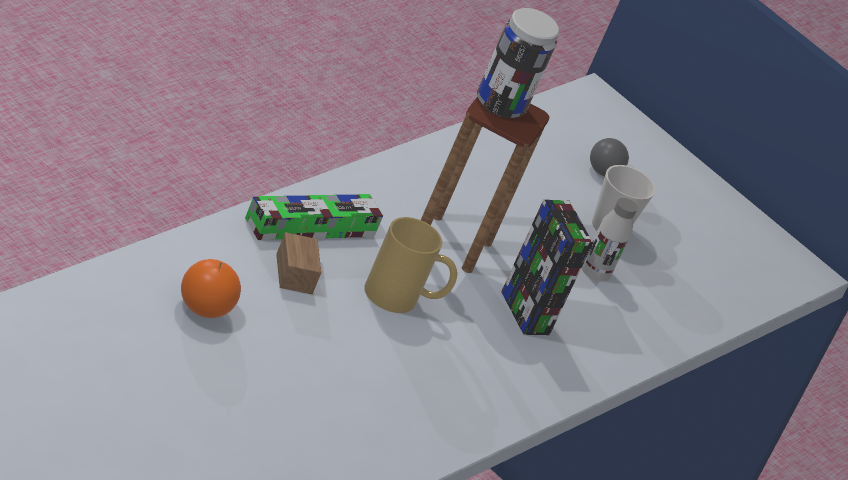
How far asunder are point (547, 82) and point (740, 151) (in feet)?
4.905

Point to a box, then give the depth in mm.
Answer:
(546, 267), 4728 mm

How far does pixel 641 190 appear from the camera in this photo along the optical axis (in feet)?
16.510

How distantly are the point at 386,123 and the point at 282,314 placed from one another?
5.865ft

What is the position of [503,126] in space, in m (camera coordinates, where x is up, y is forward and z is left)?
(0.152, 4.727, -0.107)

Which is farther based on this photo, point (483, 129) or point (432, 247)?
point (483, 129)

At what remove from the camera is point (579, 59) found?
22.254ft

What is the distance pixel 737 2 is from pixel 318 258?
840 mm

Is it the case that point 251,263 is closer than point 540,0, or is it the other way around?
point 251,263

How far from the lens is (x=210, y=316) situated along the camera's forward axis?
455.1 cm

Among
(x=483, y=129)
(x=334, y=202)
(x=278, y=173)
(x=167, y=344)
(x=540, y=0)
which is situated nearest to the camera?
(x=167, y=344)

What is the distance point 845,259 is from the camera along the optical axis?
513.9cm

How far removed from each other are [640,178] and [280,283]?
630 mm

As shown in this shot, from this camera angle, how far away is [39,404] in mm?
4330

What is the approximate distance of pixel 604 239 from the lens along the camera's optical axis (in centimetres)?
489.8

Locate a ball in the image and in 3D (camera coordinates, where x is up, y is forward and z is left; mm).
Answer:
(608,155), at (123, 5108, -267)

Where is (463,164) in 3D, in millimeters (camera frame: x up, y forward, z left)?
(104, 4861, -54)

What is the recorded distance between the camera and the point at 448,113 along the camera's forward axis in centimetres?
648.4

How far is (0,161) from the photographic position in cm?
591.4
